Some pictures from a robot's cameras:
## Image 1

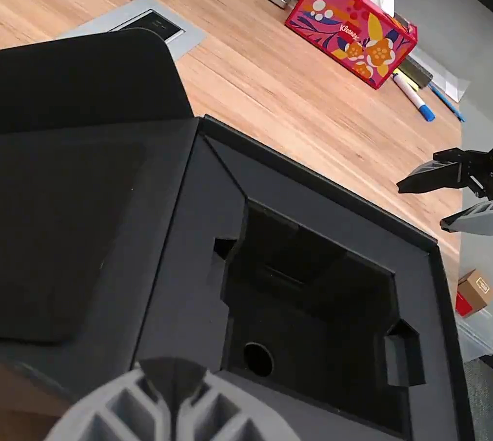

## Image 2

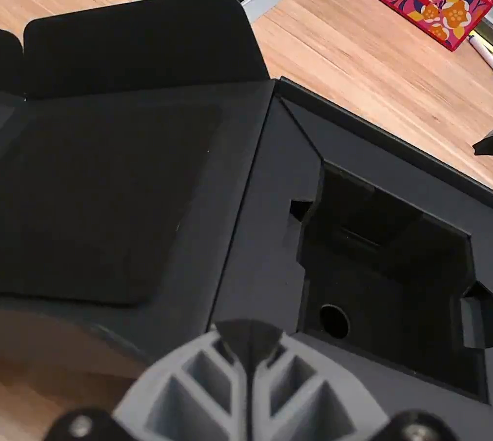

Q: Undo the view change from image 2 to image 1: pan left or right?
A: left
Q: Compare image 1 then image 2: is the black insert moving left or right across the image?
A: right
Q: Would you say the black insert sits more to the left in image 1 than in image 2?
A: yes
